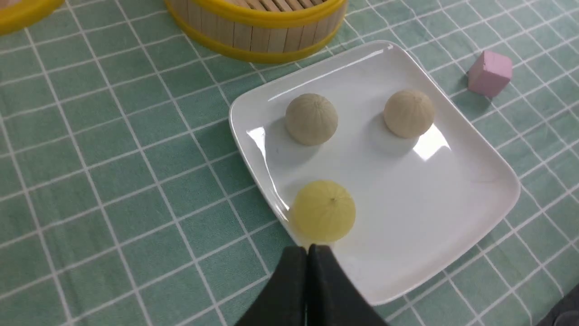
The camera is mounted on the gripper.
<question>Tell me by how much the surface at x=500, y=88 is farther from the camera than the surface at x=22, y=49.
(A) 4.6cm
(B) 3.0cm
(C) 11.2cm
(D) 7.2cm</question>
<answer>(D) 7.2cm</answer>
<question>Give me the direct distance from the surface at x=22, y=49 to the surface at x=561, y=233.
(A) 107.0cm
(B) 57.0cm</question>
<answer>(B) 57.0cm</answer>
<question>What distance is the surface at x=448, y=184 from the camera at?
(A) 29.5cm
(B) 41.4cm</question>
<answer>(B) 41.4cm</answer>
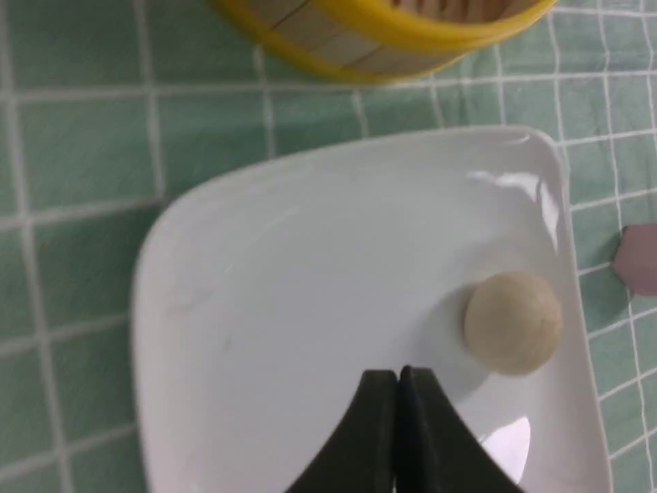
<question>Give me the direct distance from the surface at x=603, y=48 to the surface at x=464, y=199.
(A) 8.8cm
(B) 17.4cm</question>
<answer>(B) 17.4cm</answer>
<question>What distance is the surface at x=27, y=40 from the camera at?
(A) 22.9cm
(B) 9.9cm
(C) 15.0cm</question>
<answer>(A) 22.9cm</answer>
